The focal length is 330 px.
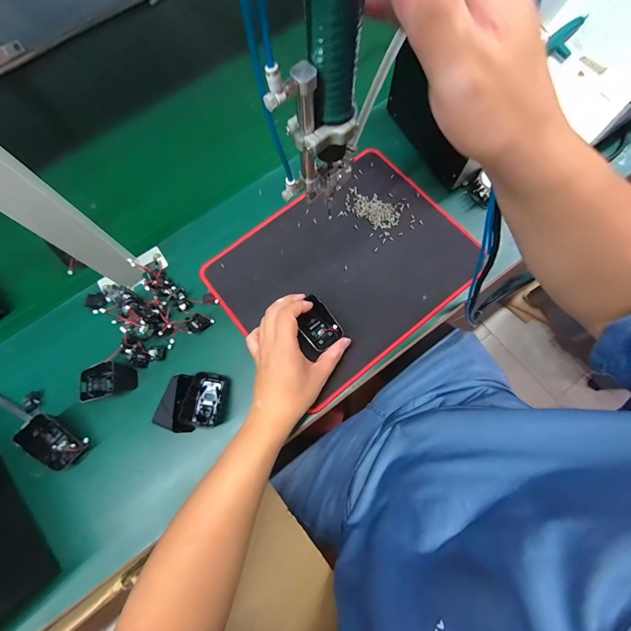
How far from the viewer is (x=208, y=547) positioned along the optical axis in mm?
284

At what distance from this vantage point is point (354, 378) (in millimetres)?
436

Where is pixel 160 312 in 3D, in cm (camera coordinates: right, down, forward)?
(-21.3, -0.4, 45.1)

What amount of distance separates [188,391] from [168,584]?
0.198 meters

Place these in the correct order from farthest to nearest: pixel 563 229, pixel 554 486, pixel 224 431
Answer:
1. pixel 224 431
2. pixel 554 486
3. pixel 563 229

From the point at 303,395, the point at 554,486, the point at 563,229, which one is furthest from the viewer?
the point at 303,395

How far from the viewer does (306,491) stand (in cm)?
59.6

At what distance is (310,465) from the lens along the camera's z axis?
62.6 cm

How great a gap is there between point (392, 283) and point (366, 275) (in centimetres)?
3.9

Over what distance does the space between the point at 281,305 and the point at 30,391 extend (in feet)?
1.185

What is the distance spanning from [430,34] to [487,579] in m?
0.335

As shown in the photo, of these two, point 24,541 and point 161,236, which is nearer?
point 24,541

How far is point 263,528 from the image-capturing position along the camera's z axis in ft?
1.386

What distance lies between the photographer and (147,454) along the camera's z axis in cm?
41.5

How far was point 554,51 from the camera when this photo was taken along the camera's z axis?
0.530 metres

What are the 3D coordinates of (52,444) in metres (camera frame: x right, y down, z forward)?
(-0.332, 0.163, 0.413)

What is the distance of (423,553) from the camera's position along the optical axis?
319 millimetres

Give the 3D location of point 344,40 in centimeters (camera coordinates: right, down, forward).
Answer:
(1.7, -16.5, 19.9)

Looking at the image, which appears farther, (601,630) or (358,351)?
(358,351)

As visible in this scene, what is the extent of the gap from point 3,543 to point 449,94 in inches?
22.75

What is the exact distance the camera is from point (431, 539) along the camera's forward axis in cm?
32.6

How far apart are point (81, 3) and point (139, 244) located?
550mm
